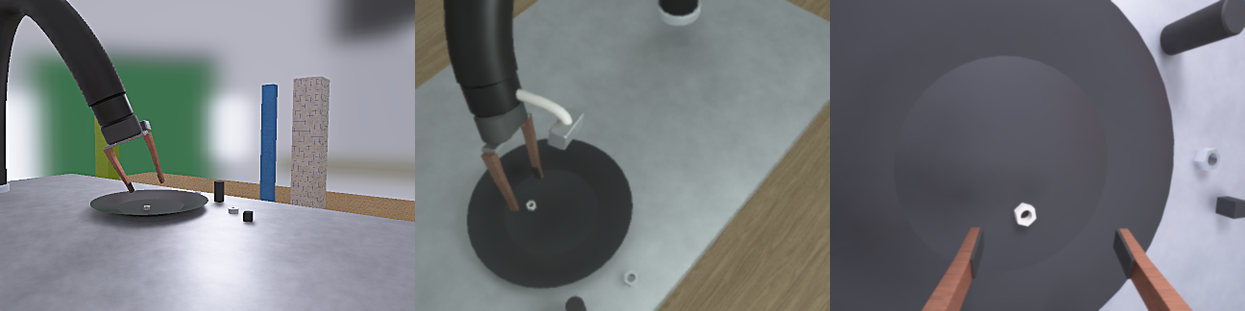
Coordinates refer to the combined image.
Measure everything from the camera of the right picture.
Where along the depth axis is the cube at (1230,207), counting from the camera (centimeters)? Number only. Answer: 23.3
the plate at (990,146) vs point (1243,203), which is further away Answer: point (1243,203)
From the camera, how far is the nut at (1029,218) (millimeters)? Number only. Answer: 167
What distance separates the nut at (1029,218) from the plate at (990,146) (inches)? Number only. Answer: 2.2
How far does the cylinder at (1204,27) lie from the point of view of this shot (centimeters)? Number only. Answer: 16.3
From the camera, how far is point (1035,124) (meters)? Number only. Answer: 0.164
